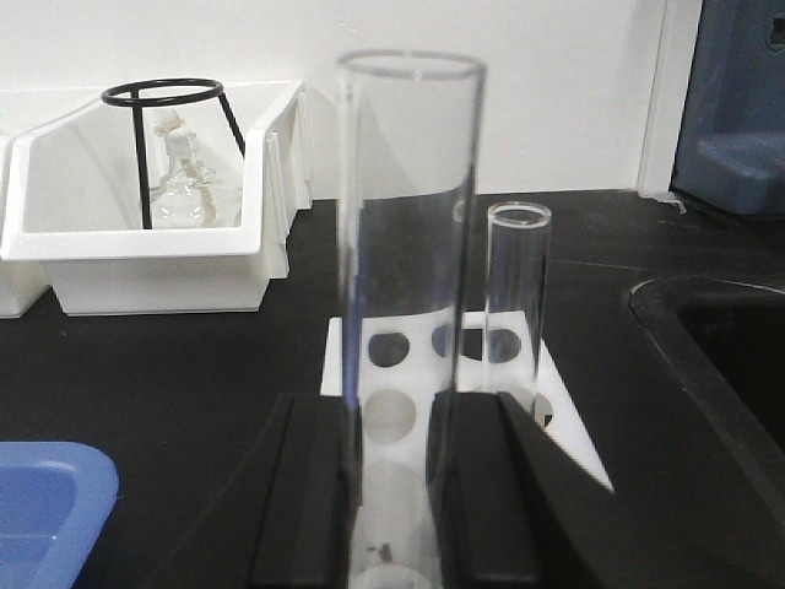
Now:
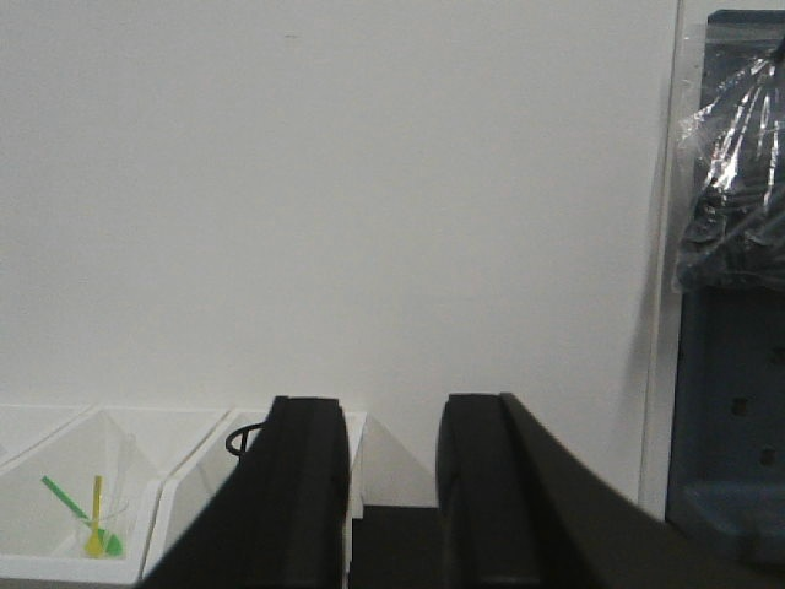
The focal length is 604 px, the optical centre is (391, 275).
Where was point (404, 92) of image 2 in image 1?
out of view
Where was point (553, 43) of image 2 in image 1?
out of view
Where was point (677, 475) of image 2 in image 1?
[690, 130]
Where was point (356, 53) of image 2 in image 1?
out of view
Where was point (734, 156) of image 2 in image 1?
out of view
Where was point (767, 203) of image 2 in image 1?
out of view
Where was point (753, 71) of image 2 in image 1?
out of view
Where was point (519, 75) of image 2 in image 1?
out of view
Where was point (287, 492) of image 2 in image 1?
on the gripper
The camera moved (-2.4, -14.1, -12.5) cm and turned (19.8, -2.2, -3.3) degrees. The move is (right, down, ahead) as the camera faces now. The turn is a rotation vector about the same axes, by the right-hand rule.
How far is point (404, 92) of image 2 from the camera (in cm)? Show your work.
Match in image 1: out of view, so can't triangulate
Estimated depth ≈ 65.1 cm
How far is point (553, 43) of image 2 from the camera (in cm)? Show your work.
Match in image 1: out of view, so can't triangulate
Estimated depth ≈ 63.8 cm
